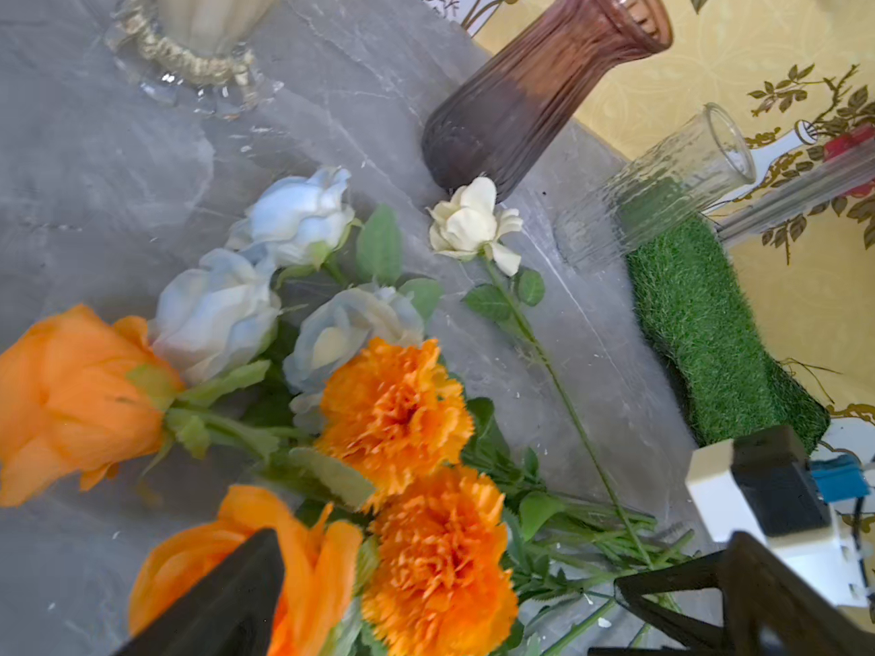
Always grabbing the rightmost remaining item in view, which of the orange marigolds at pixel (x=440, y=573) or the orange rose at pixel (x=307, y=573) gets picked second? The orange rose
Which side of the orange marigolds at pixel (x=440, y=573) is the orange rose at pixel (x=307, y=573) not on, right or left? Right
